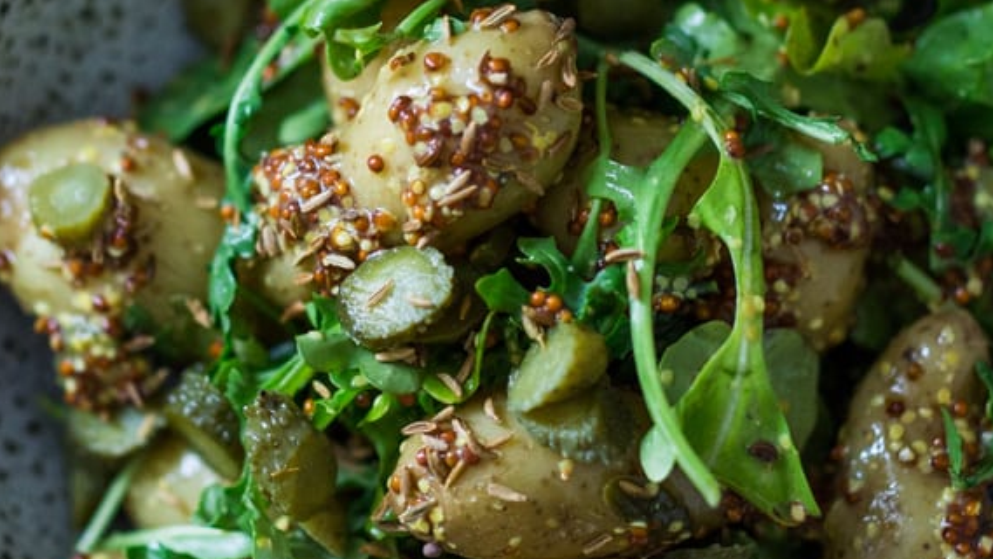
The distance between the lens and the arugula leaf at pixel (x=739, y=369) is 35.2 cm.
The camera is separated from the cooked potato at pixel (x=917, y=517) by 36.9 cm.
